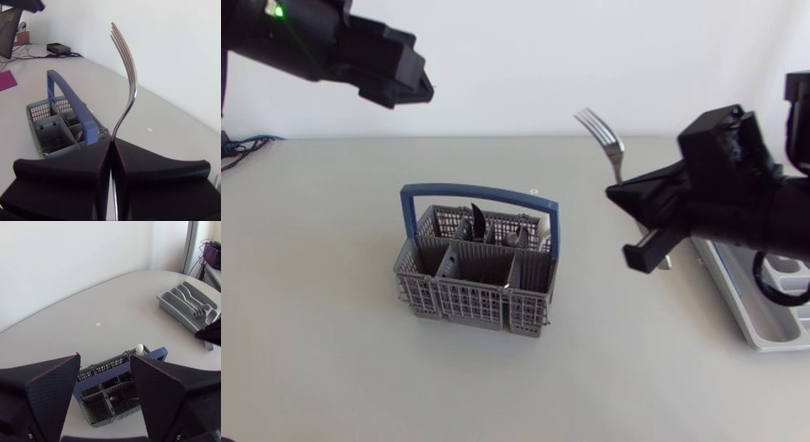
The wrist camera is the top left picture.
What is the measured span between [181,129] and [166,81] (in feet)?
0.882

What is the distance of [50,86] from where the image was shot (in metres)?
0.325

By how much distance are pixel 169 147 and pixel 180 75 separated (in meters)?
0.367

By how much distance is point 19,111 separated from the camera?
452 mm

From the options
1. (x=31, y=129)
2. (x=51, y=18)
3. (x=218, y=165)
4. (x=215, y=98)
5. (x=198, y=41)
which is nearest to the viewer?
(x=31, y=129)

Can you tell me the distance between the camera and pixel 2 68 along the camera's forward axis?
70.4 cm

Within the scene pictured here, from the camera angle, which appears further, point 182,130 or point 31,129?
point 182,130

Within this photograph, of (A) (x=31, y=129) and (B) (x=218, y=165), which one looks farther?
(B) (x=218, y=165)

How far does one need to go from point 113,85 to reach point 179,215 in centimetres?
72.5

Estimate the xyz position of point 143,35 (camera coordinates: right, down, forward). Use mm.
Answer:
(174, -399, 652)

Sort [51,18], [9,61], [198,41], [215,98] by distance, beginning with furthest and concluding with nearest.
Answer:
[51,18] > [9,61] > [215,98] > [198,41]

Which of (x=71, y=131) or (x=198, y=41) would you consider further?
(x=198, y=41)

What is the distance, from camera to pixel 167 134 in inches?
19.81

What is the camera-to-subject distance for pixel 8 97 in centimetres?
49.6

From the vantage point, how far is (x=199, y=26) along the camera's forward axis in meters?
0.444

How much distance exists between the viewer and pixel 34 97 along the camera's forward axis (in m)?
0.532

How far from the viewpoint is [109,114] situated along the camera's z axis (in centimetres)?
54.3

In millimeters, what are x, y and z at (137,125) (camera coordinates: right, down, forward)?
(103, 55, 520)

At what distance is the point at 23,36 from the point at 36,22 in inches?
15.65

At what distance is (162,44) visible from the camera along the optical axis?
1.993ft

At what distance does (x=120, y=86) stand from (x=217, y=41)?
54.7cm

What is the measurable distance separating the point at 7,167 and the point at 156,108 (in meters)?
0.628

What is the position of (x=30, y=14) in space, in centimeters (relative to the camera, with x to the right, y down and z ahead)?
(-124.3, -144.1, 148.9)
